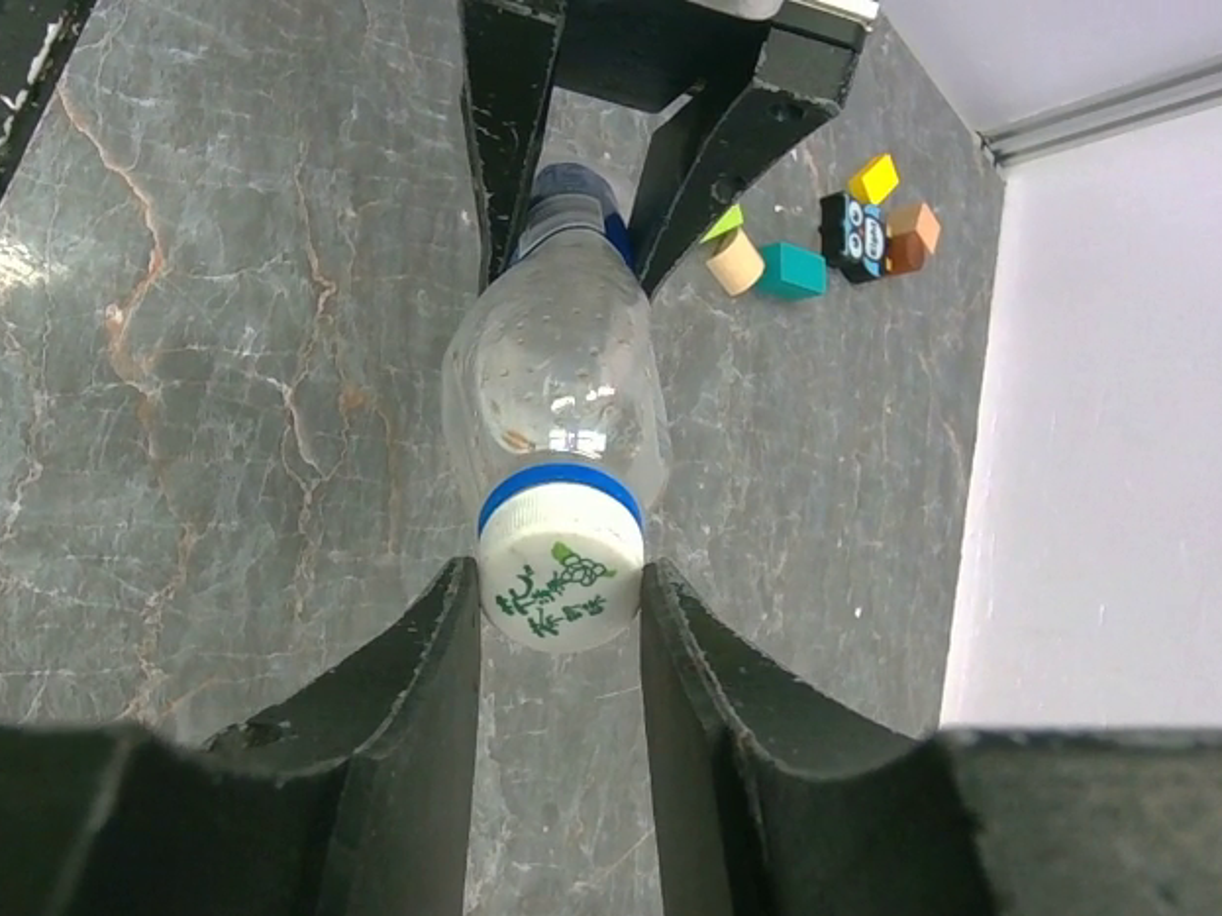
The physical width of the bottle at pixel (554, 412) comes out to 5.1 centimetres.
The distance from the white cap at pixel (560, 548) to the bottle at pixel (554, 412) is 3.9 centimetres.
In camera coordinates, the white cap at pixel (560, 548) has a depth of 14.7 centimetres.
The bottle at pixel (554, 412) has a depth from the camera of 17.6 centimetres.
